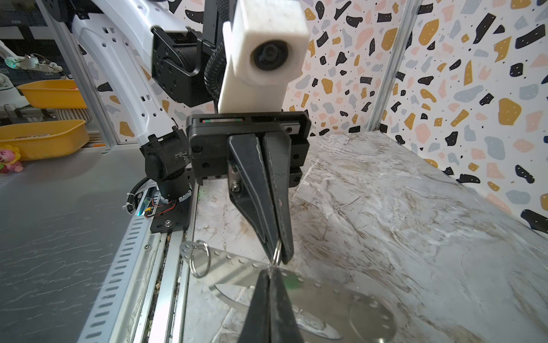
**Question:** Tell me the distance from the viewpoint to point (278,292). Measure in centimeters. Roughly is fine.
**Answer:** Roughly 8 centimeters.

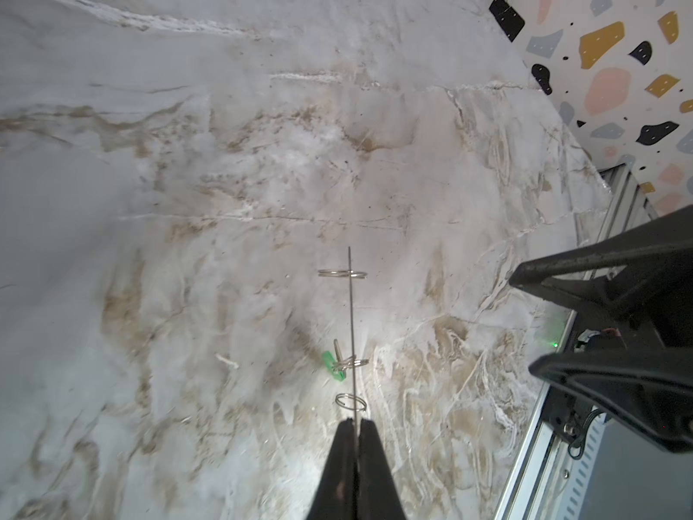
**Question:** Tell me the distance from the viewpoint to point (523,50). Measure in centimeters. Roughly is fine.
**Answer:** Roughly 45 centimeters.

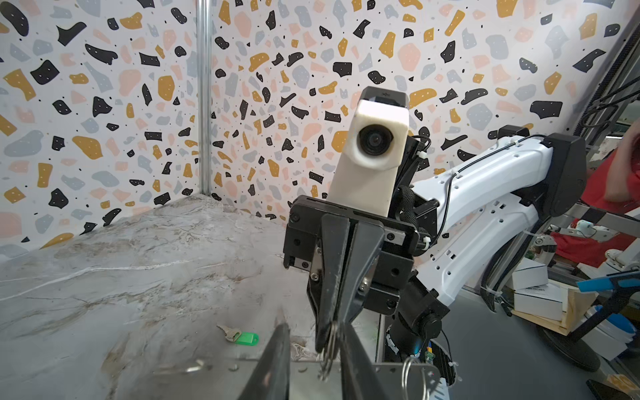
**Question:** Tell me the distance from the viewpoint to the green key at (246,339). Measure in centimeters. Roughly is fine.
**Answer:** Roughly 40 centimeters.

